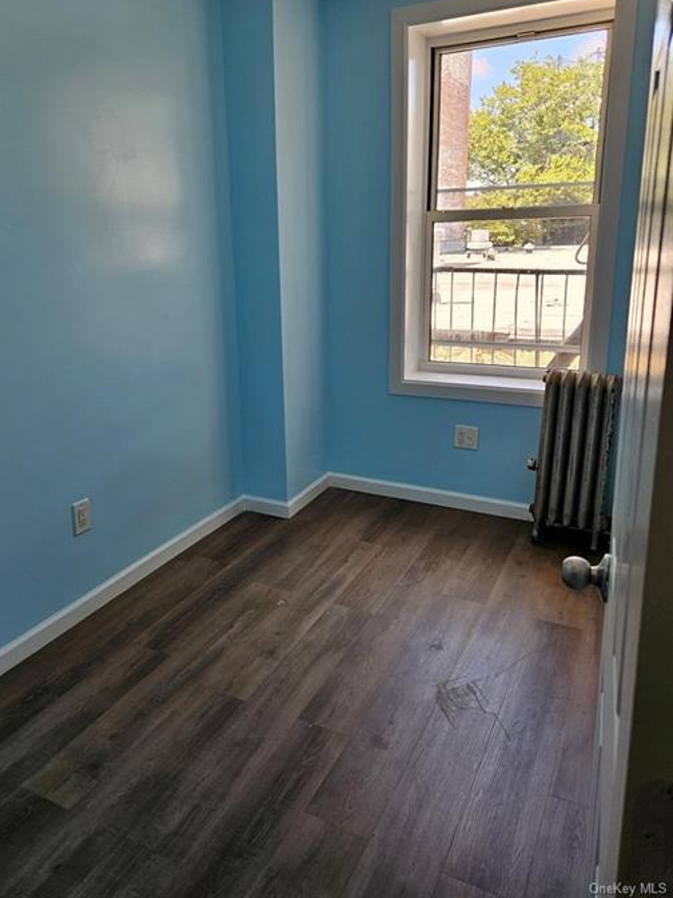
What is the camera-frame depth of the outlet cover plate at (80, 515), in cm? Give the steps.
Edge pixels: (80, 500), (82, 535)
True size across the view ≈ 12.9 cm
Size in pixels = √((82 - 80)² + (535 - 500)²) = 35 px
Focal length ≈ 630 px
Distance from the camera = focal length × true size / size in pixels = 630 × 12.9 / 35 = 232.2 cm
